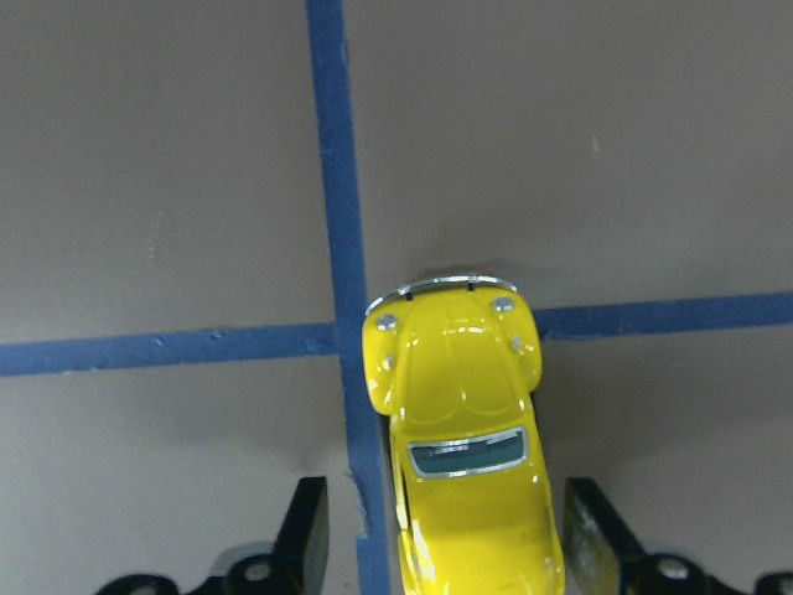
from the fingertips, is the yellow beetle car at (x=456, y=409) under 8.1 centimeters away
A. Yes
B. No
A.
